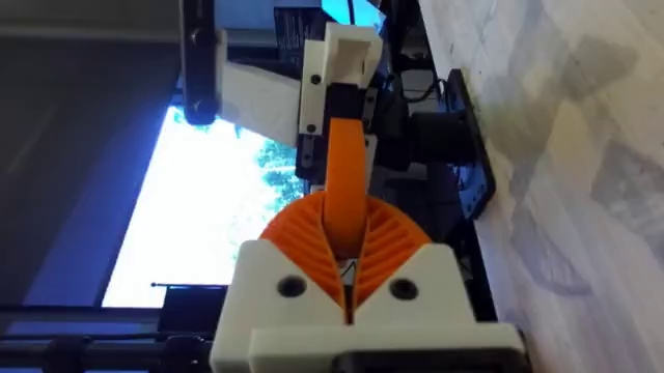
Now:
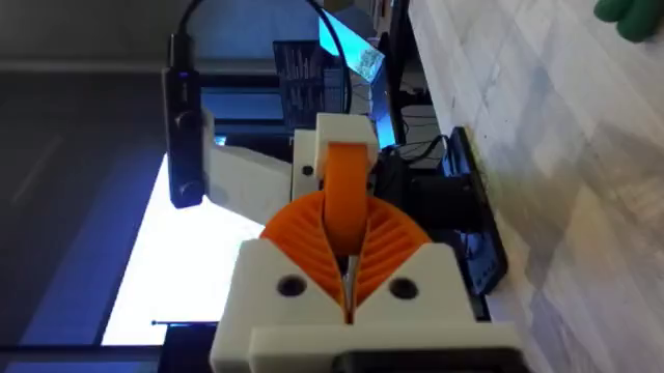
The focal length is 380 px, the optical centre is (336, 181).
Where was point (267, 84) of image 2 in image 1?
[264, 55]
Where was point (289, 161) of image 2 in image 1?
[299, 78]
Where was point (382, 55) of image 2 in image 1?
[383, 15]
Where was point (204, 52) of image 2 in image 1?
hidden
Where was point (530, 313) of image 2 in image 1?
[513, 226]
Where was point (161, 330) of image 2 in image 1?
[160, 292]
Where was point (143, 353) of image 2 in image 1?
[143, 316]
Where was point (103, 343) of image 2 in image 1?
[103, 305]
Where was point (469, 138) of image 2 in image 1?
[465, 78]
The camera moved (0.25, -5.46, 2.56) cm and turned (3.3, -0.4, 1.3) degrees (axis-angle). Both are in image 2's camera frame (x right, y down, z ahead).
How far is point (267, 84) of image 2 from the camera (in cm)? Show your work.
In image 1: (264, 55)
Lens distortion: small
With the camera's turn undone = (264, 55) rotated by (-3.3, 0.4, -1.3) degrees = (265, 81)
Parallax in y = 81 − 84 = -3 px, too small to triangulate
Depth by eye ≈ 363.6 cm
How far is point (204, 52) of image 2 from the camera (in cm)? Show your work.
In image 1: hidden, so can't triangulate
Depth by eye ≈ 354.3 cm
